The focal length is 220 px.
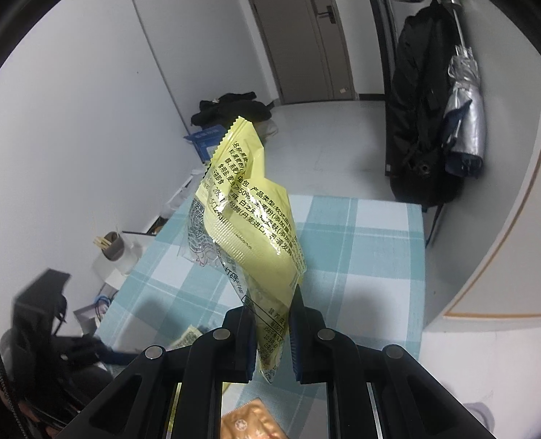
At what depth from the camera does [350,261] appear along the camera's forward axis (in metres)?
0.253

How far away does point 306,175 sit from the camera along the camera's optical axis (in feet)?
3.798

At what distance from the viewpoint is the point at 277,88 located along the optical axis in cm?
216.8

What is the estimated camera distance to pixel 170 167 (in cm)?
117.5

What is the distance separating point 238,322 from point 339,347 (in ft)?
0.136

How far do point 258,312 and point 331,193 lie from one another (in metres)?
0.972

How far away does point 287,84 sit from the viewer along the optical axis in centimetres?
210.7

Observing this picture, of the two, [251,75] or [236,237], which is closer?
[236,237]

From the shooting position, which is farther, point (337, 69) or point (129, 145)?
point (337, 69)

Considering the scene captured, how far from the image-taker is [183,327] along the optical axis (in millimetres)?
246

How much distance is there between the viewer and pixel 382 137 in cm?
127.4

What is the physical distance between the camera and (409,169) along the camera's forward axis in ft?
1.184

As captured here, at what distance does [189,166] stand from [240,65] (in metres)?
1.151

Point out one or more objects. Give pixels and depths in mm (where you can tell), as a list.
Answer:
- crumpled yellow snack wrapper (248,212): 96 mm
- teal checked tablecloth (370,241): 263 mm
- silver umbrella (464,115)

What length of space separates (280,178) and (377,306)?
1046 mm

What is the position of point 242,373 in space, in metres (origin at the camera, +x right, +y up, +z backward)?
(-0.010, -0.052, -0.062)

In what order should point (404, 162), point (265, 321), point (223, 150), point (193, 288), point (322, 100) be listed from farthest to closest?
point (322, 100) > point (404, 162) > point (193, 288) > point (223, 150) > point (265, 321)

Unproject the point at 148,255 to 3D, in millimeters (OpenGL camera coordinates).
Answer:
(-223, -64, -362)
